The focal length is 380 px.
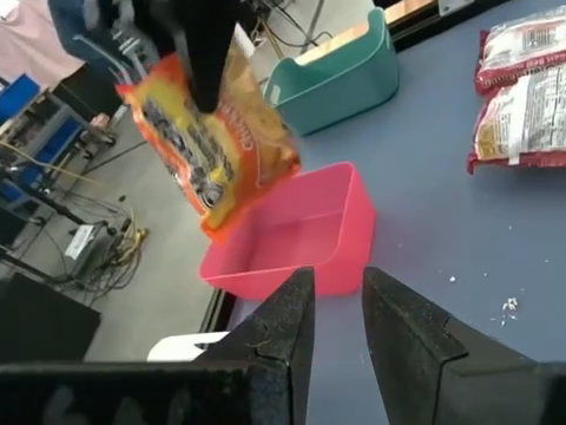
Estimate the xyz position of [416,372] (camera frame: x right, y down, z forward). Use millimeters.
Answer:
(23, 28, 65)

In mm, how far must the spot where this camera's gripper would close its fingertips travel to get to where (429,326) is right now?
42

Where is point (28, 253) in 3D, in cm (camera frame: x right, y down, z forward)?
(-244.7, 39.3, 379.2)

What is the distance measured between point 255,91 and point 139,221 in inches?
113.46

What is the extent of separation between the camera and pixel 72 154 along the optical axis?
4854mm

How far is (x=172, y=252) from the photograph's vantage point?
237.8 centimetres

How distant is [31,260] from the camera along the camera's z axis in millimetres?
3629

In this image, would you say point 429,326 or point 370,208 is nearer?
point 429,326

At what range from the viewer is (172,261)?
2.306m

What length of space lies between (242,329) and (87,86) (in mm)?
5725

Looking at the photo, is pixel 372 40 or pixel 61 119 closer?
pixel 372 40

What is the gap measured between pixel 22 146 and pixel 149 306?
275.5cm

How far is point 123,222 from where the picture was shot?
3082 mm

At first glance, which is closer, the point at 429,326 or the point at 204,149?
the point at 429,326

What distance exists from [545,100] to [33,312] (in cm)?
246.2

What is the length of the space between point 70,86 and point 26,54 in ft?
1.918

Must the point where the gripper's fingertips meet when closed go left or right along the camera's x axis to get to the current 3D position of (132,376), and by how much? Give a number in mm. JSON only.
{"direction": "left", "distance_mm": 30}

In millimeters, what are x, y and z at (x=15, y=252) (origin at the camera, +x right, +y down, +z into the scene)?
(-2603, 387, 3843)

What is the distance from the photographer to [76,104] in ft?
16.061

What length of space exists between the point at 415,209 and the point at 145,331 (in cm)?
196.6

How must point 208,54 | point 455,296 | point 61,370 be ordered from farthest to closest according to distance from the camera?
point 455,296 → point 208,54 → point 61,370

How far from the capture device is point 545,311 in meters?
0.261

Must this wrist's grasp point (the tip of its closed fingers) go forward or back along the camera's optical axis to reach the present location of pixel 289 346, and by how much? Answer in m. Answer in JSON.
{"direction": "back", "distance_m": 0.047}

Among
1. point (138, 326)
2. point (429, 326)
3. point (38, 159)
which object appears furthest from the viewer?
point (38, 159)

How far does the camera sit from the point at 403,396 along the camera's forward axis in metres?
0.071

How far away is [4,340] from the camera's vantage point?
6.432 ft

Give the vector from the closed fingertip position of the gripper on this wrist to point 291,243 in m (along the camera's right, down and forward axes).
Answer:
(-0.005, 0.018, 0.361)
